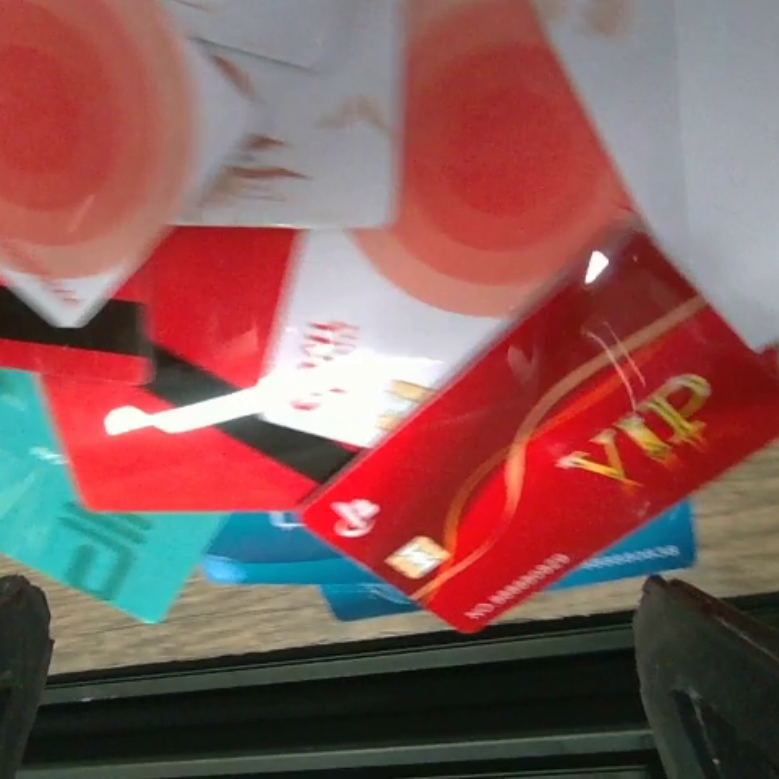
Starting above the teal card seen at 132,560, does the gripper need to move left in the image to reach the white VIP card seen at 388,348?
No
To widen the gap between the red VIP card seen at 622,396 and the white VIP card seen at 388,348 by moving only the red VIP card seen at 622,396, should it be shoved left or right in the image?
Right
If I nudge the teal card seen at 132,560 horizontally to decrease its separation from the gripper, does it move right or left?
Right
Which image direction, left or right, takes a centred tool away from the red VIP card seen at 622,396?
Left
